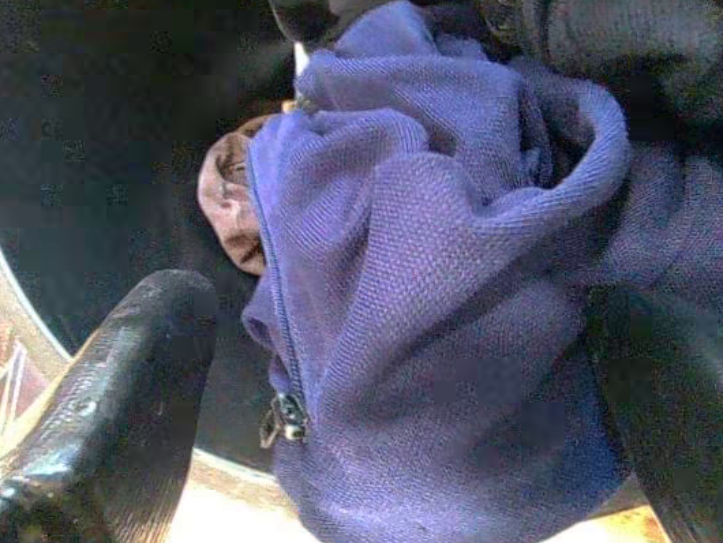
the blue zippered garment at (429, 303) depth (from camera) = 83 millimetres
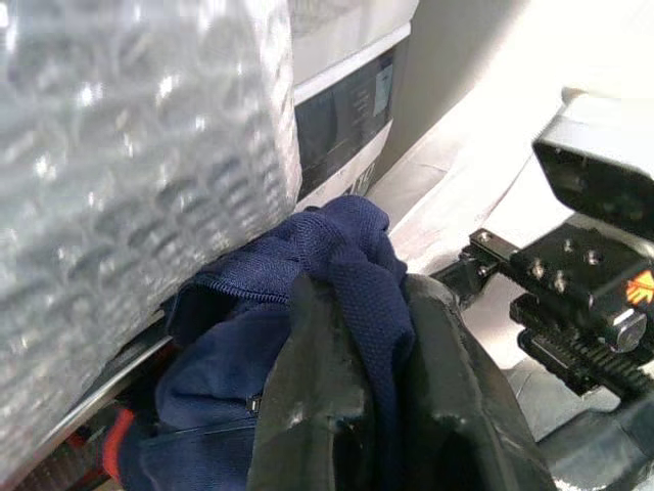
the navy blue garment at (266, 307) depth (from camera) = 106 millimetres
